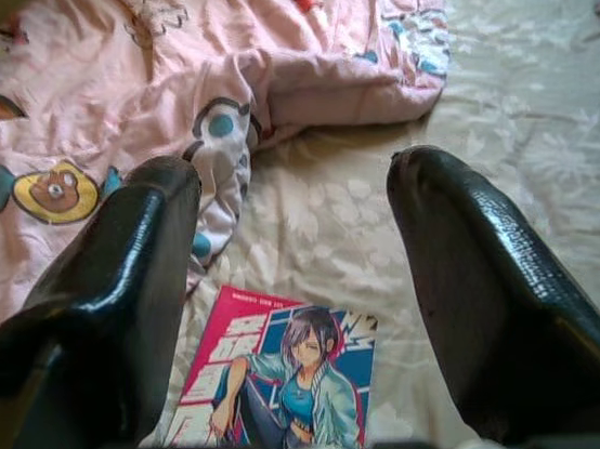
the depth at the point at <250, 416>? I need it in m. 0.340
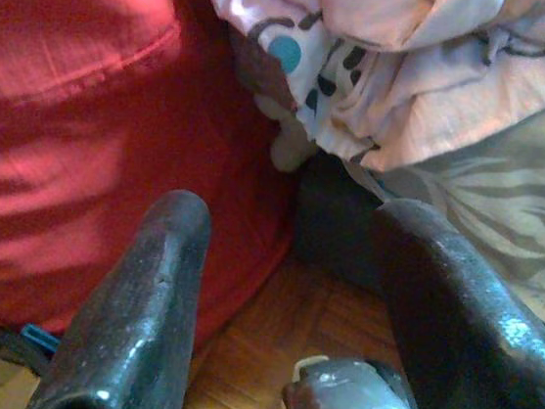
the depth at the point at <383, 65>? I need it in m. 0.255
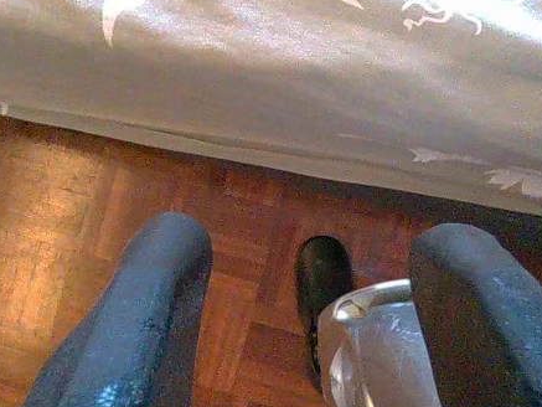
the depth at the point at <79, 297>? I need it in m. 0.701
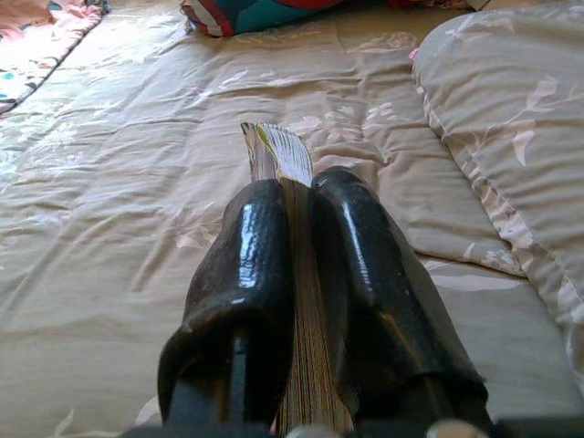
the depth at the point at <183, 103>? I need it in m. 0.679
